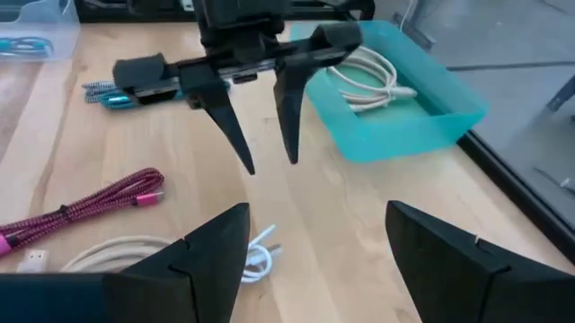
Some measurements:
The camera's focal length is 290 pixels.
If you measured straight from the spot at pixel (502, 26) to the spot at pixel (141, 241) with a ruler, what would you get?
167.2 inches

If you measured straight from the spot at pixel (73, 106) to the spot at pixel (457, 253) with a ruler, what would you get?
17.3 inches

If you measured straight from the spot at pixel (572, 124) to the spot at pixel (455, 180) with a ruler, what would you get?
101.4 inches

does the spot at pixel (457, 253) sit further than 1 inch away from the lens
yes

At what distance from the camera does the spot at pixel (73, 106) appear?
14.3 inches

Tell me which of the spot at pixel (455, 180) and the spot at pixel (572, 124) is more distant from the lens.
the spot at pixel (572, 124)

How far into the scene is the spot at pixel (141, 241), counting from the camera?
10.0 inches

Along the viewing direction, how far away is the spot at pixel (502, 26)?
127.4 inches

